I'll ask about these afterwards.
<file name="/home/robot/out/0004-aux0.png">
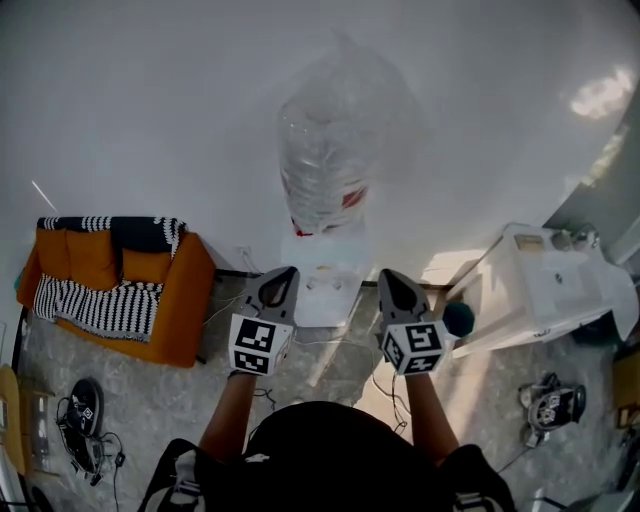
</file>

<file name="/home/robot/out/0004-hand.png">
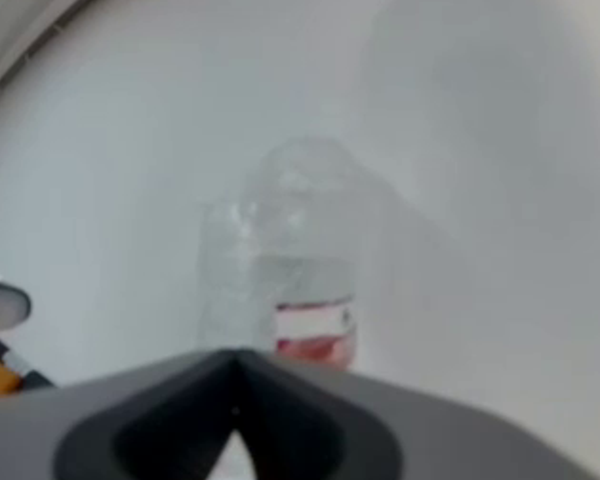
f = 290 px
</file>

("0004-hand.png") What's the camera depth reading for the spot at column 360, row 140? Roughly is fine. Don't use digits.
Twenty-three inches.
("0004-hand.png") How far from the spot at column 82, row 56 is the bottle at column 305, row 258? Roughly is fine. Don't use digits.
Sixty-five inches.
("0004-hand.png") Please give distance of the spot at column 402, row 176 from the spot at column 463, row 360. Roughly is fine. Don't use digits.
Fourteen inches.
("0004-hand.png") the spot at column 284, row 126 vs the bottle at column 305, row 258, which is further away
The spot at column 284, row 126.
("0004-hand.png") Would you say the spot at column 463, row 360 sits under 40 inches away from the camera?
Yes.
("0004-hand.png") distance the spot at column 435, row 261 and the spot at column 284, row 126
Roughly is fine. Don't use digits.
Seventeen inches.
